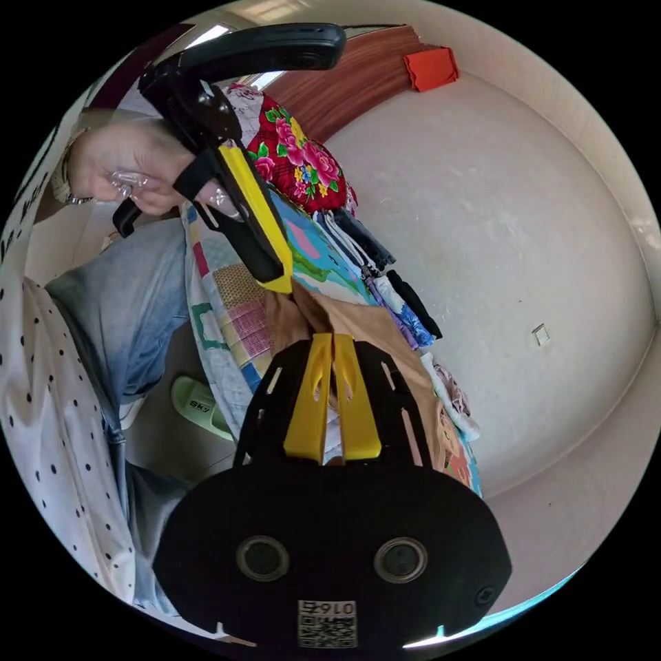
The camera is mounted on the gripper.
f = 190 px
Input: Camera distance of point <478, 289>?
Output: 97.8 centimetres
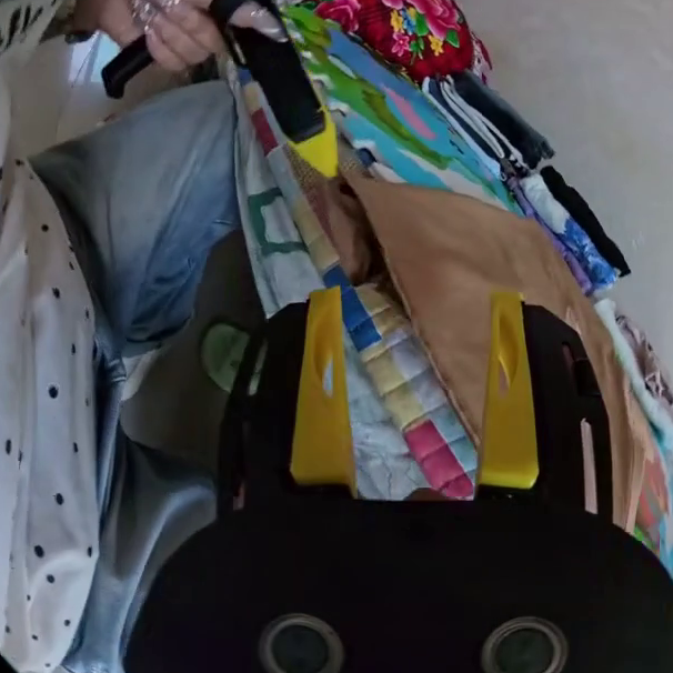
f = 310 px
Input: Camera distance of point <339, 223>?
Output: 28.8 centimetres
